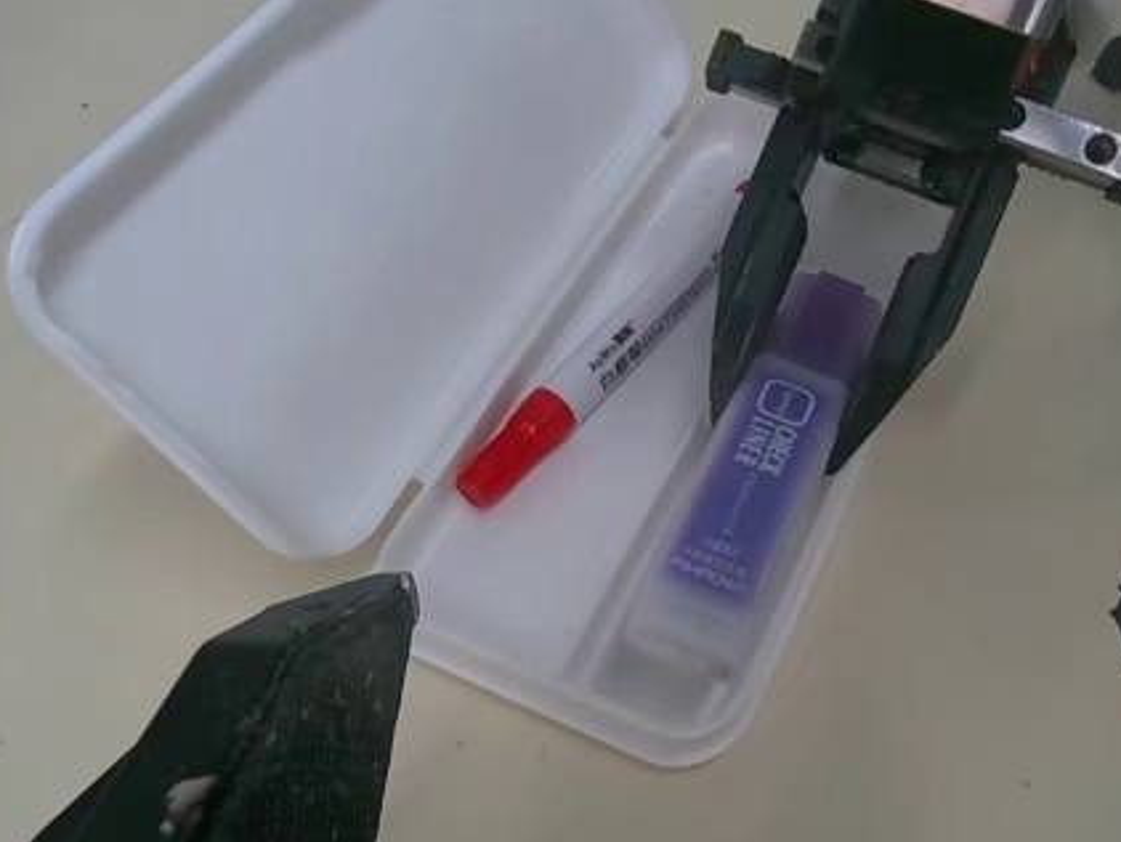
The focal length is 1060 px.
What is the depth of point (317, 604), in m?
0.09
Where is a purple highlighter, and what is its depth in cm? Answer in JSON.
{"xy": [699, 614], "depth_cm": 22.7}
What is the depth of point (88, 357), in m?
0.19
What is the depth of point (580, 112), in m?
0.29
